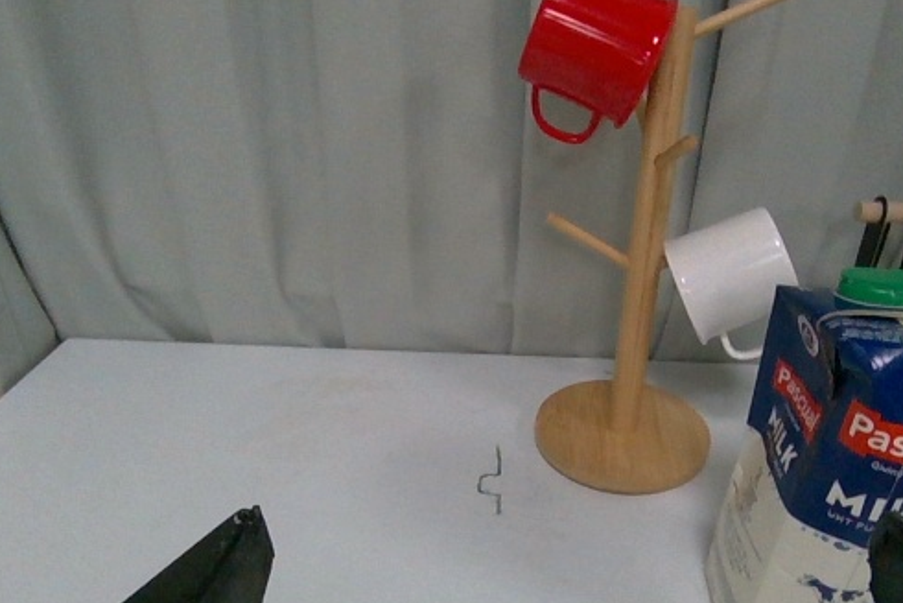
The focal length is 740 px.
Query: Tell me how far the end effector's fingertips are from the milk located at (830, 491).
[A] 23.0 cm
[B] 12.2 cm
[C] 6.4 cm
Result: [A] 23.0 cm
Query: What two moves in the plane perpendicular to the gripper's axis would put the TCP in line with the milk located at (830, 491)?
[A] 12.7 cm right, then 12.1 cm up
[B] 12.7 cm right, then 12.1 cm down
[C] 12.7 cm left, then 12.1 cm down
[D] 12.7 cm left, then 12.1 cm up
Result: [B] 12.7 cm right, then 12.1 cm down
